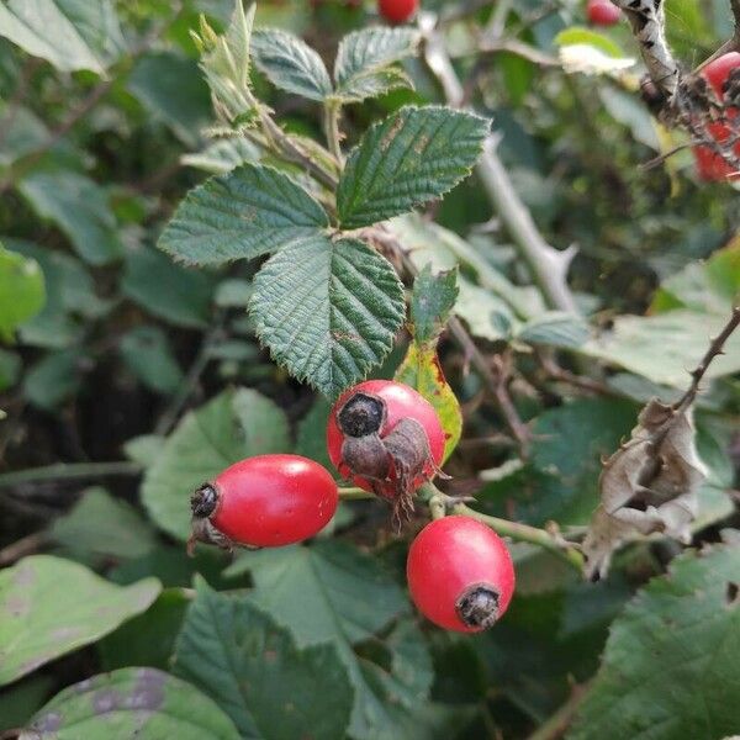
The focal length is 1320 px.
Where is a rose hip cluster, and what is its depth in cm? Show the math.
Location: (384, 469)
Endpoints: (241, 461), (509, 558)
Size in the image = √((509 - 241)² + (558 - 461)²) = 285 px
Physical size ≈ 3.3 cm
Distance = focal length · physical size / size in the image = 1320 · 3.3 / 285 = 15.3 cm
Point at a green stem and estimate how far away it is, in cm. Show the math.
Location: (503, 526)
Endpoints: (418, 491), (582, 558)
Size in the image = √((582 - 418)² + (558 - 491)²) = 177 px
Physical size ≈ 2.3 cm
Distance = focal length · physical size / size in the image = 1320 · 2.3 / 177 = 17.2 cm
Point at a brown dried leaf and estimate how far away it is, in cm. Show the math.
Location: (646, 485)
Endpoints: (595, 579), (690, 403)
Size in the image = √((690 - 595)² + (579 - 403)²) = 200 px
Physical size ≈ 2.5 cm
Distance = focal length · physical size / size in the image = 1320 · 2.5 / 200 = 16.5 cm
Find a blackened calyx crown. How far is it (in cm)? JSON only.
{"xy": [361, 415], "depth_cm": 14.5}
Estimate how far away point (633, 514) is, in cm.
16.5
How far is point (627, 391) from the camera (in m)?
0.213
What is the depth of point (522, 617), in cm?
21.4
